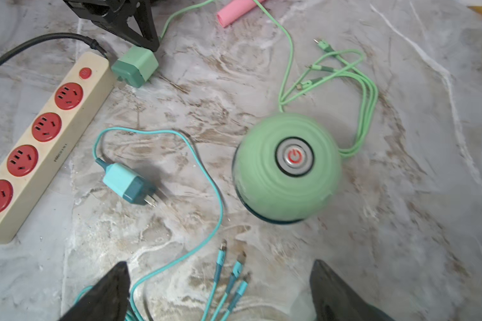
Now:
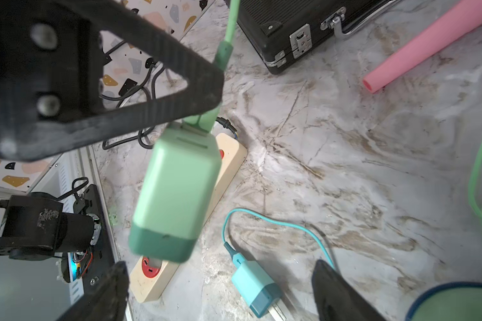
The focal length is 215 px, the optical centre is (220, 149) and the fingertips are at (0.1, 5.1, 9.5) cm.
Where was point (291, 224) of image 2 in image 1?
[163, 131]
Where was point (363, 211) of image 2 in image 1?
[216, 113]
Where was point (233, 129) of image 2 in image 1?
[102, 50]
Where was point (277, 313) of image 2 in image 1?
[152, 204]
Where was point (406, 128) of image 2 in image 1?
[244, 54]
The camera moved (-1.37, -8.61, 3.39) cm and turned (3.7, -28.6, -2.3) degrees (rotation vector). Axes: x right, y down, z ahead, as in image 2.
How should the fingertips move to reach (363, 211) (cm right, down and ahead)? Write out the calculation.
Same point in image 1: (216, 113)
Lens distortion: small, but non-square pixels can throw off triangulation
Estimated depth ≈ 22.8 cm
Right of the camera ≈ 15.1 cm
Down from the camera ≈ 6.1 cm
From the fingertips = (right, down, depth) − fingertips = (15.1, 6.1, 22.8) − (0.1, 5.1, 9.5) = (15.0, 1.0, 13.3) cm
Between the fingers? no
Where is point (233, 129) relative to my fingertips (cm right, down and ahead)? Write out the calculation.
Same point in image 1: (102, 50)
Lens distortion: small, but non-square pixels can throw off triangulation
Estimated depth ≈ 32.6 cm
Right of the camera ≈ 1.9 cm
Down from the camera ≈ -2.9 cm
From the fingertips = (right, down, depth) − fingertips = (1.9, -2.9, 32.6) − (0.1, 5.1, 9.5) = (1.8, -8.0, 23.1) cm
Between the fingers? no
